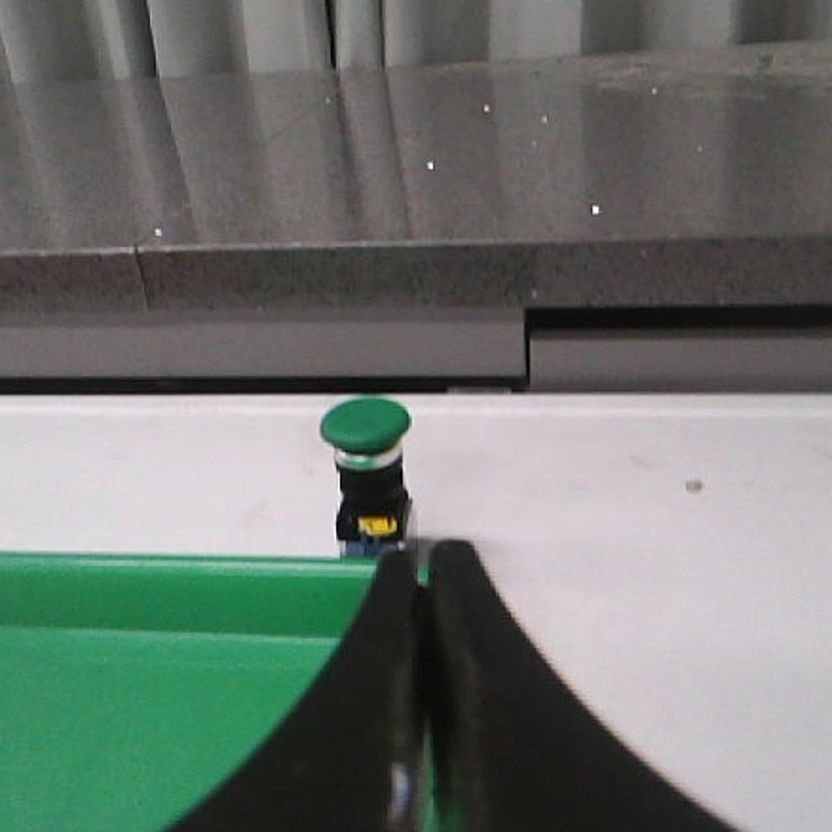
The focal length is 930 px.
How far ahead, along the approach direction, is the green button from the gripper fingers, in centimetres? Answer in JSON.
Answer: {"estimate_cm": 25.9}
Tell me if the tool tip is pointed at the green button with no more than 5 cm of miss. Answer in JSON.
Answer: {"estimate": false}
